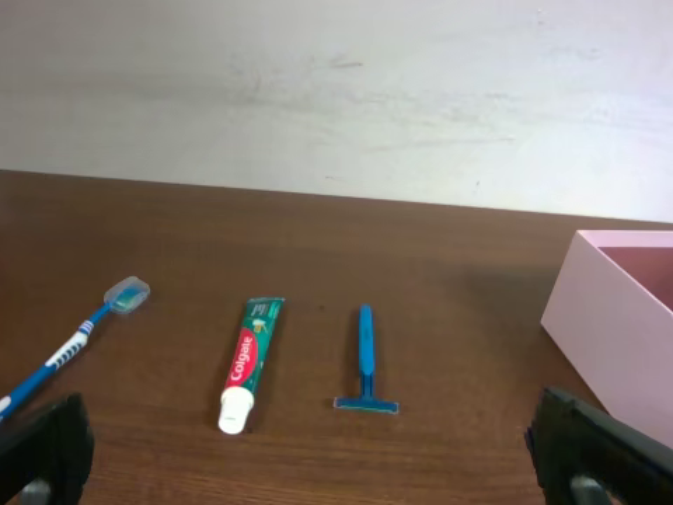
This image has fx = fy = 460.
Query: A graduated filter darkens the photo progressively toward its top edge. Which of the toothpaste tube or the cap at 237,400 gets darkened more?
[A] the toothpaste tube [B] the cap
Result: A
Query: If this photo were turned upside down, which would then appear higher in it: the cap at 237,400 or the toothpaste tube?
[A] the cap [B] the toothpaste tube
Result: A
